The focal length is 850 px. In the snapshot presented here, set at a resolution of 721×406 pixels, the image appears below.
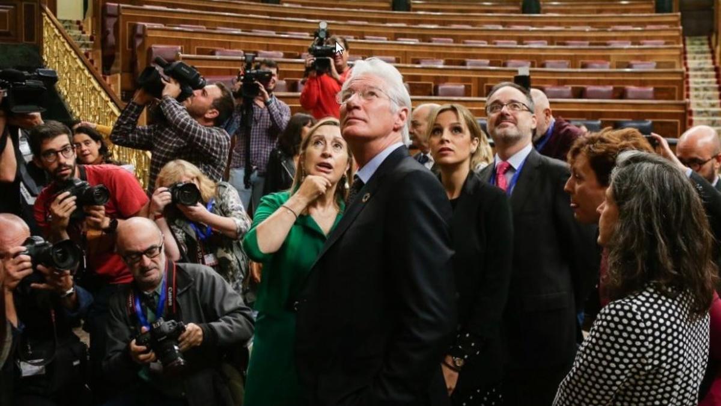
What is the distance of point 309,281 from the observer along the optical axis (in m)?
1.54

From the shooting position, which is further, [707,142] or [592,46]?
[592,46]

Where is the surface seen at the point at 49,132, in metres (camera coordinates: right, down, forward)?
(-1.07, -0.24, 2.91)

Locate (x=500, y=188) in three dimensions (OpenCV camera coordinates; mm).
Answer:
(344, -35, 2072)

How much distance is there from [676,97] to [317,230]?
7.06 metres

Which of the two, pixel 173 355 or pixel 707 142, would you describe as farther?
pixel 707 142

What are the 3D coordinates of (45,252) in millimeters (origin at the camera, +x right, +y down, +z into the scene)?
(-895, 142, 2400)

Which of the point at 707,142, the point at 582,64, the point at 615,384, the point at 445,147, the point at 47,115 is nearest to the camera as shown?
the point at 615,384

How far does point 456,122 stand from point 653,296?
0.91 m

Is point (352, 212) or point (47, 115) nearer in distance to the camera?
point (352, 212)

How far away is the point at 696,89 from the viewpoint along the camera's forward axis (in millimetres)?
9367

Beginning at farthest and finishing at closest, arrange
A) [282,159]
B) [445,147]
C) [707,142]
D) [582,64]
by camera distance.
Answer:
1. [582,64]
2. [282,159]
3. [707,142]
4. [445,147]

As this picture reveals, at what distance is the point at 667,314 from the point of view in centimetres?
139

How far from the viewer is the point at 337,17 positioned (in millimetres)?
10609

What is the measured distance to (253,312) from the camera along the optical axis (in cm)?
274

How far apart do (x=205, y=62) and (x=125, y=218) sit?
4.62m

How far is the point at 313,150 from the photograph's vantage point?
2.16 meters

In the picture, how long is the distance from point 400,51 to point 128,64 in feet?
9.51

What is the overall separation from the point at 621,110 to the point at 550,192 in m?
5.66

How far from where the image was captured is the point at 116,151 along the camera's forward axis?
5582 mm

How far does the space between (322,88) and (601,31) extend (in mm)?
6988

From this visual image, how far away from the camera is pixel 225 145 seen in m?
3.33

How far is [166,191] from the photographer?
277 centimetres
